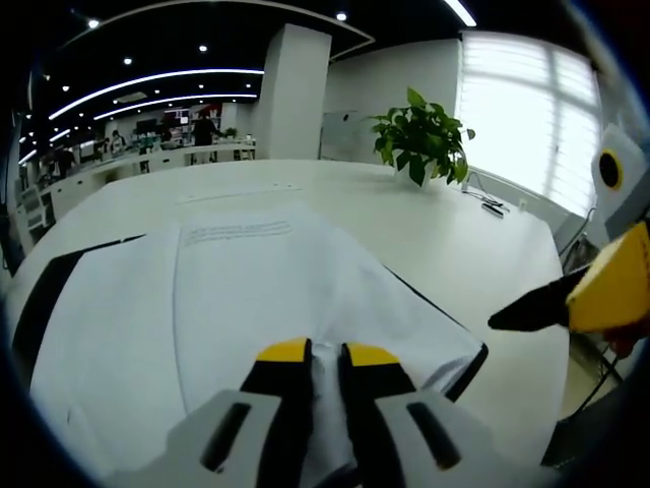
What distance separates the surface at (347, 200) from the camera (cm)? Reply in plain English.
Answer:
The distance from the camera to the surface at (347, 200) is 43 centimeters.
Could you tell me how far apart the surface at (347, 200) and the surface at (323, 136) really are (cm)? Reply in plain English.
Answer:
A straight line from the surface at (347, 200) to the surface at (323, 136) would be 342 centimeters long.
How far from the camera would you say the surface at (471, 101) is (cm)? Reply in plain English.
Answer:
The picture puts the surface at (471, 101) at a depth of 152 centimeters.
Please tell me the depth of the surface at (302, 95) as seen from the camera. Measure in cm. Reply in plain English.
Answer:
In camera coordinates, the surface at (302, 95) has a depth of 231 centimeters.
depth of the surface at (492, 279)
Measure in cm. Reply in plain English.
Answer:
The distance between the lens and the surface at (492, 279) is 22 centimeters.
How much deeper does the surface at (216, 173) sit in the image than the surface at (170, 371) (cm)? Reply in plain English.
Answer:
The surface at (216, 173) sits deeper in the scene than the surface at (170, 371), by 53 centimeters.
